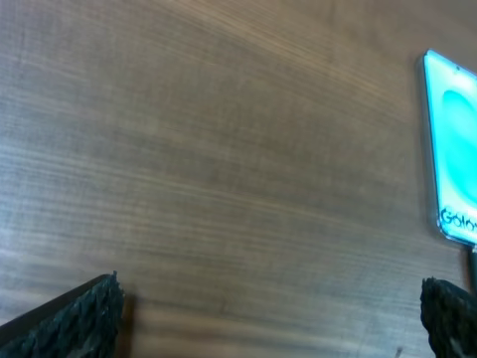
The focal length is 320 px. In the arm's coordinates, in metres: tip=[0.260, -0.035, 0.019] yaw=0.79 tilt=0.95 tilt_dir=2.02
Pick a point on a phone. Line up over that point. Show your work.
Phone: pixel (470, 210)
Spot straight below the gripper: (237, 300)
Gap right in the picture ~ 0.146 m
Gap up in the picture ~ 0.057 m
Picture right, in the arm's axes = (cos(yaw), sin(yaw)) = (cos(0.79), sin(0.79)) = (0.704, 0.710)
Picture up, in the arm's axes = (-sin(yaw), cos(yaw)) = (-0.710, 0.704)
Move = gap right * picture right + gap up * picture up = 0.146 * (0.704, 0.710) + 0.057 * (-0.710, 0.704) = (0.062, 0.144) m
New position = tip + move = (0.260, -0.035) + (0.062, 0.144) = (0.322, 0.109) m
Distance to move = sqrt(0.062**2 + 0.144**2) = 0.157 m
Lined up before the move (within 0.02 m)? 0.157 >= 0.02, so no
